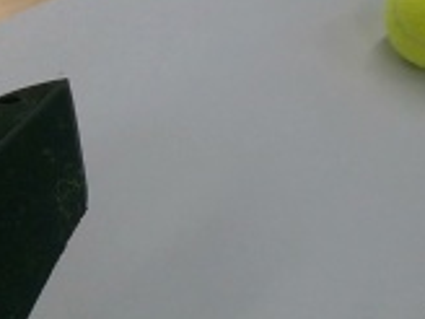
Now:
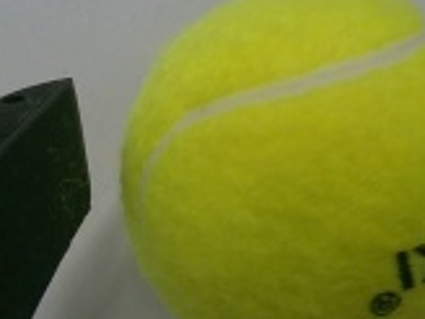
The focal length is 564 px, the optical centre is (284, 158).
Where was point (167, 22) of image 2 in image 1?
[382, 0]
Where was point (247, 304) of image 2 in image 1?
out of view
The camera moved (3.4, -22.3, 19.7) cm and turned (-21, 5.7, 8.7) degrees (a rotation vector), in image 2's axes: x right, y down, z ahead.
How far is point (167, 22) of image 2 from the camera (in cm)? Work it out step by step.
Same point in image 1: (382, 0)
Lens distortion: small
Without the rotation = (382, 0) rotated by (21, -5.7, -8.7) degrees = (291, -270)
Disparity in y = -270 - 22 = -292 px
Pixels from centre = -270 - 158 = -428 px
Depth = (focal length · move down - pixels from centre · move ahead) / disparity = (564 · (-22.3) - (-428) · 19.7) / (-292) = (-12577.2 - (-8431.6)) / (-292) = -4145.6 / (-292) = 14.2 cm
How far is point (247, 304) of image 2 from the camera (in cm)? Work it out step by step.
Same point in image 1: out of view, so can't triangulate
Estimated depth ≈ 7.3 cm
